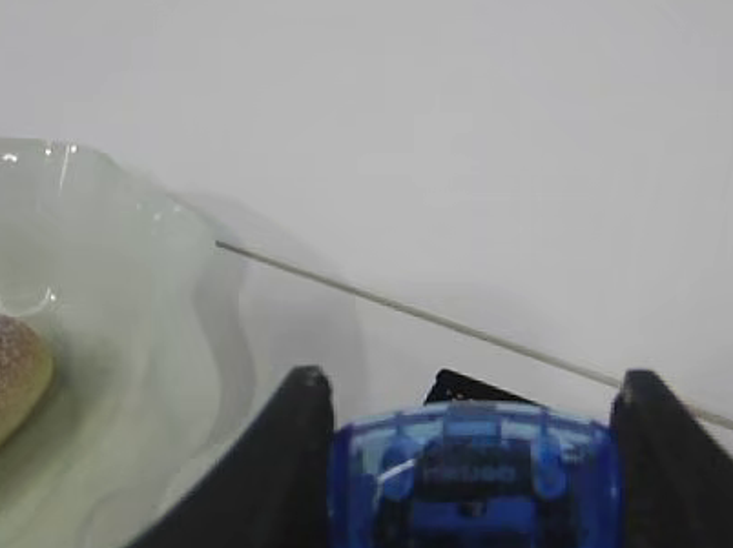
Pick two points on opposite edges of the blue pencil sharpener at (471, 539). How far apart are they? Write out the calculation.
True size ≈ 3.2 cm
Edges: (332, 539), (619, 539)
Size in pixels = 619 - 332 = 287 px
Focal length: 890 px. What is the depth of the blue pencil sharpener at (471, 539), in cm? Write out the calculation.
Distance from the camera = focal length * true size / size in pixels = 890 * 3.2 / 287 = 9.9 cm
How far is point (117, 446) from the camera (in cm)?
32.3
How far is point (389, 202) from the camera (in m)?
0.407
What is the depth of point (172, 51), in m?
0.485
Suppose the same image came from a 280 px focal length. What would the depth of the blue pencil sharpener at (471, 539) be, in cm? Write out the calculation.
Distance from the camera = focal length * true size / size in pixels = 280 * 3.2 / 287 = 3.1 cm
